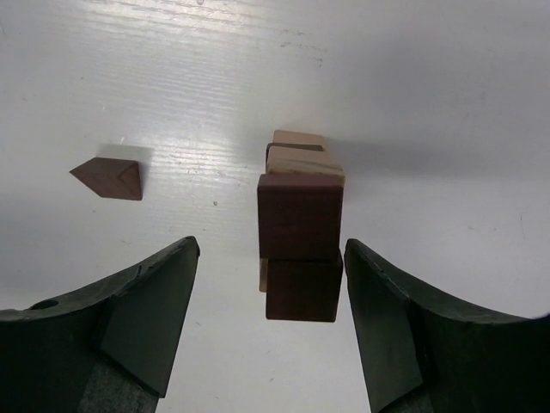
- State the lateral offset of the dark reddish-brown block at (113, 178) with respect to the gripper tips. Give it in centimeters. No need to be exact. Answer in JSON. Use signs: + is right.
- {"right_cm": -9}
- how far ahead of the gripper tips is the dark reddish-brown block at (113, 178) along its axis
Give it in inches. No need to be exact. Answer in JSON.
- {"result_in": 2}
